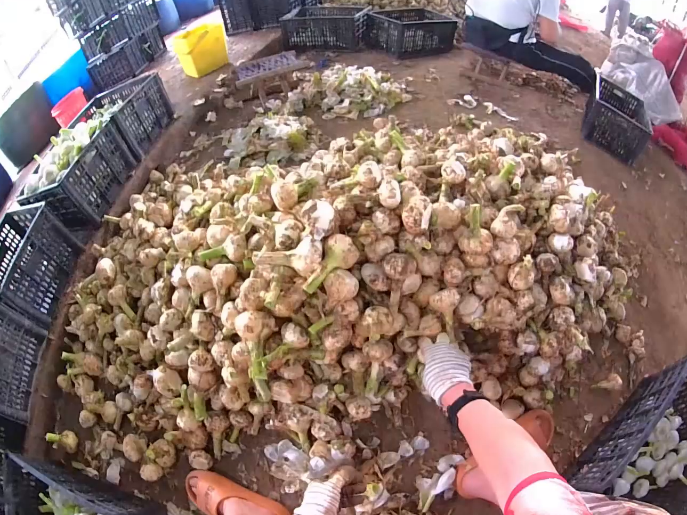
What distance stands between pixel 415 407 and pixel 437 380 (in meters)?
0.184

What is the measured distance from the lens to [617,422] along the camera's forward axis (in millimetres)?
512

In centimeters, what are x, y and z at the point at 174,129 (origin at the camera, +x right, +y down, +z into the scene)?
(-71.3, -55.3, 117.0)

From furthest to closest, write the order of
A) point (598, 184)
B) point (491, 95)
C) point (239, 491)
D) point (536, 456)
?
point (491, 95)
point (598, 184)
point (239, 491)
point (536, 456)

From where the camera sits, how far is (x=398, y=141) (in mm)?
742

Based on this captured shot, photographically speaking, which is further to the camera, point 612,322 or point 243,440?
point 612,322

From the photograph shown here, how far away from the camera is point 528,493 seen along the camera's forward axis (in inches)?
8.50

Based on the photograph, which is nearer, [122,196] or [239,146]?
[122,196]

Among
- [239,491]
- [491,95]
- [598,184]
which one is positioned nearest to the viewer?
[239,491]

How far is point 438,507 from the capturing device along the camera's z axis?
502mm

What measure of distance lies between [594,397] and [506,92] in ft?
4.783

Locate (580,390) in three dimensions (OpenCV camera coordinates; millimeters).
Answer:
(584, 314, 604)

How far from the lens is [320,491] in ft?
1.175

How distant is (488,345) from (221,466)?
2.128 feet

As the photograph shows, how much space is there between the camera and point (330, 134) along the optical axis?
1.183m

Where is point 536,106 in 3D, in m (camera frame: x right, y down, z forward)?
(0.925, -0.801, 1.310)

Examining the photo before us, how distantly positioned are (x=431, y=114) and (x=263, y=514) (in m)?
1.442

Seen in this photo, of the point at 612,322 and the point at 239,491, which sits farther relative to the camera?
the point at 612,322

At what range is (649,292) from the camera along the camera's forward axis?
74.6 centimetres

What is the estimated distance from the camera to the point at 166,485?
1.831 feet

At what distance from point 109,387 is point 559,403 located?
1.165m

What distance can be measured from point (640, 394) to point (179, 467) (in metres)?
1.184

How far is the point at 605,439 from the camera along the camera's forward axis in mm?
487
